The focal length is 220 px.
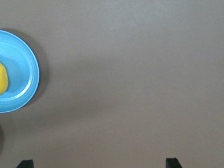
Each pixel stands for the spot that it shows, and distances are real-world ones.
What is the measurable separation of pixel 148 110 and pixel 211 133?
0.187 meters

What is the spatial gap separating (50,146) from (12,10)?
35.0 centimetres

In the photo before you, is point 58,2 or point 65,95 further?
point 65,95

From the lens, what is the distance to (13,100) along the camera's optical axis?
0.549 meters

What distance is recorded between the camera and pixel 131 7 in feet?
1.732

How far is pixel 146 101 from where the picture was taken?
579 mm

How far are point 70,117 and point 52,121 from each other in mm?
46

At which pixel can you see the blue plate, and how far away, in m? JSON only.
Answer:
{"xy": [20, 58], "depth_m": 0.536}

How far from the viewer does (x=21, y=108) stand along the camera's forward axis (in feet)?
1.870

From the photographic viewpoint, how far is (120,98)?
1.887ft

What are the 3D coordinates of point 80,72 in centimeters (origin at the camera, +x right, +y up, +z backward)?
(-7.7, 2.8, -55.6)

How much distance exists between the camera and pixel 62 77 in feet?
1.828

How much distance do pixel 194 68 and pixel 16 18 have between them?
0.452m

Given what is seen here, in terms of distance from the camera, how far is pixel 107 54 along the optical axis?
550 mm

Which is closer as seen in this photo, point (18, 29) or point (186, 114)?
point (18, 29)

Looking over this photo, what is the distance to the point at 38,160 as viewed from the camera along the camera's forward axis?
602 millimetres

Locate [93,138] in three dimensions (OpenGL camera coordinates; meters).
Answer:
(-0.047, -0.144, -0.596)

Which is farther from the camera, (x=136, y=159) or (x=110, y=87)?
(x=136, y=159)
